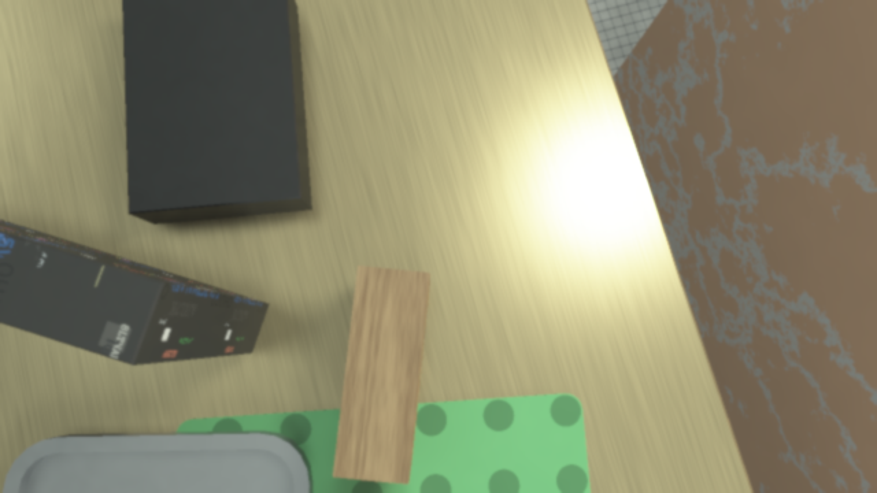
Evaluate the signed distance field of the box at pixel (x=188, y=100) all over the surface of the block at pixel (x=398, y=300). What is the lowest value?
around 5.0 cm

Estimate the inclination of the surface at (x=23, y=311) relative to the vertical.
around 90 deg

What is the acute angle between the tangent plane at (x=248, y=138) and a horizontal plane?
around 0 deg

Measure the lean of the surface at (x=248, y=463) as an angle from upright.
around 90 deg

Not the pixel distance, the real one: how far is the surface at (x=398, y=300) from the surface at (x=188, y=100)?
around 15.7 cm

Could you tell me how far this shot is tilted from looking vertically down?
around 8 deg

